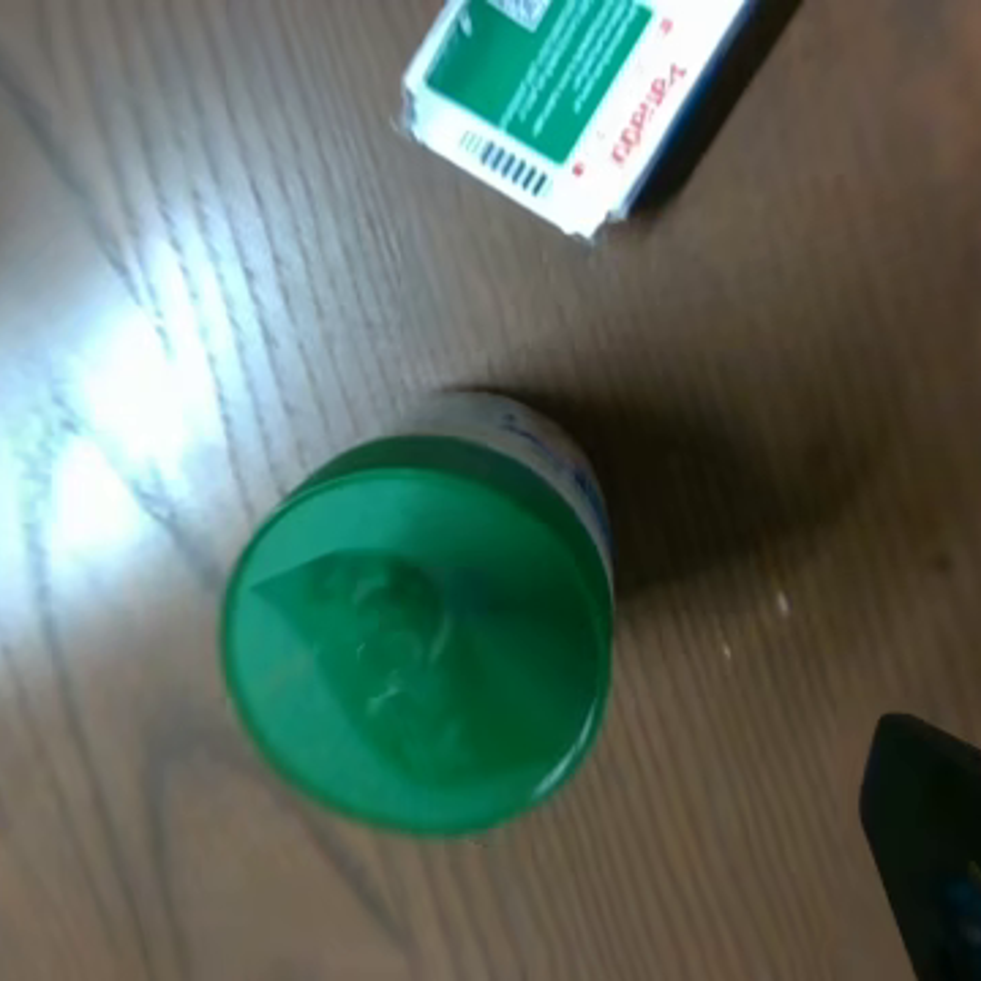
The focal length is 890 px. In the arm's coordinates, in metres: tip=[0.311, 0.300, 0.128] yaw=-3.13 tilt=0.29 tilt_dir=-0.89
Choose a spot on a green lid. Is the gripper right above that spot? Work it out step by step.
Green lid: at (415, 598)
Going straight down, the gripper lands at: (446, 650)
Offset right in the picture ~ -0.006 m
Offset up in the picture ~ 0.008 m
Picture right, in the arm's axes = (cos(yaw), sin(yaw)) = (cos(-3.13), sin(-3.13)) = (-1.000, -0.012)
Picture up, in the arm's axes = (-sin(yaw), cos(yaw)) = (0.012, -1.000)
Move = offset right * picture right + offset up * picture up = -0.006 * (-1.000, -0.012) + 0.008 * (0.012, -1.000) = (0.006, -0.008) m
Goal = tip + move = (0.311, 0.300) + (0.006, -0.008) = (0.317, 0.292) m
Distance to move = sqrt(0.006**2 + (-0.008)**2) = 0.010 m
Lined up (within 0.02 m)? 0.010 < 0.02, so yes
